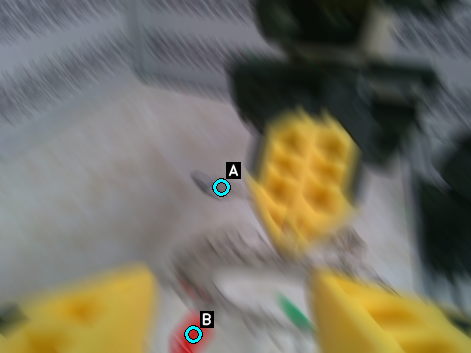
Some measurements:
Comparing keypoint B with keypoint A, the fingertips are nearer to keypoint B.
